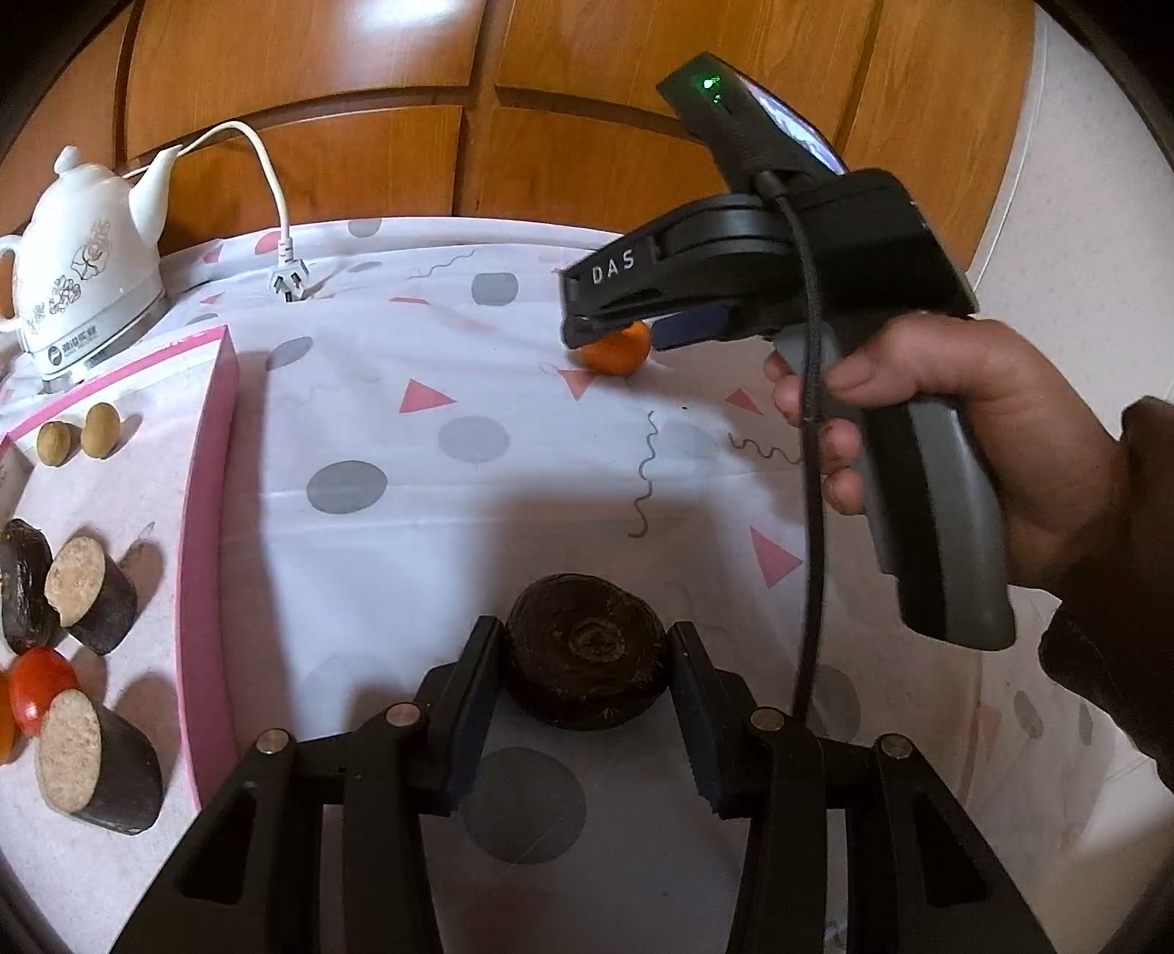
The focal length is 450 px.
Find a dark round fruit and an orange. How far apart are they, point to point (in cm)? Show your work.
Dark round fruit: pixel (588, 679), depth ~ 9.9 cm
Orange: pixel (621, 351), depth ~ 23.1 cm
Offset across the image ~ 12.6 cm
Depth offset = 23.1 - 9.9 = 13.2 cm
Distance = sqrt(offset across the image**2 + depth offset**2) = sqrt(12.6**2 + 13.2**2) = 18.2 cm
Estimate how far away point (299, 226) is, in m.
0.282
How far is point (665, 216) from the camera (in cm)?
10.6
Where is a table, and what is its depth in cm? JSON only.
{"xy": [456, 529], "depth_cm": 14.8}
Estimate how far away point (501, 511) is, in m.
0.158
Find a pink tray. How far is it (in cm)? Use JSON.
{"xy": [210, 514], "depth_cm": 11.1}
